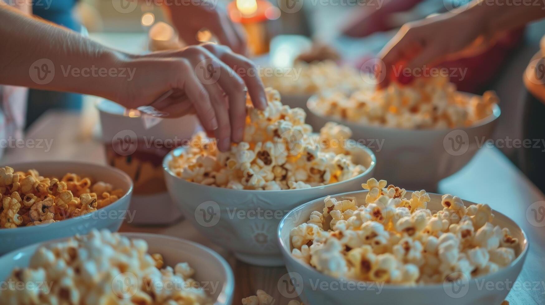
Input: Does a 300 mm opening suffice to grasp the bowl of popcorn near (262, 177) across its width?
Output: Yes.
Input: The bowl rim near (387, 285) or the bowl of popcorn near (262, 177): which one is nearer the camera?
Output: The bowl rim.
Input: Estimate how far from the lens the white ceramic bowl near (251, 209) is.
Output: 527 mm.
